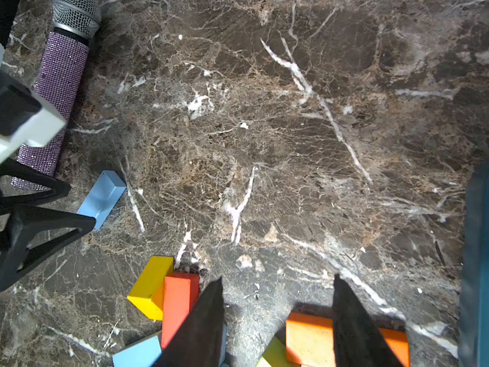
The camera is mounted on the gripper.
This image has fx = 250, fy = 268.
(1) gap between jaw tips and the purple microphone? Measure in inches.
Solution: about 14.8 inches
(2) Determine the left-right offset of the light blue block at (109,187) from the fingertips. Measure in inches.
Solution: 7.3 inches left
(3) Is the gripper going to be short of the light blue block at (109,187) even after moving 10 inches in the direction it points? Write 1 for yes and 0 for no.
Solution: 0
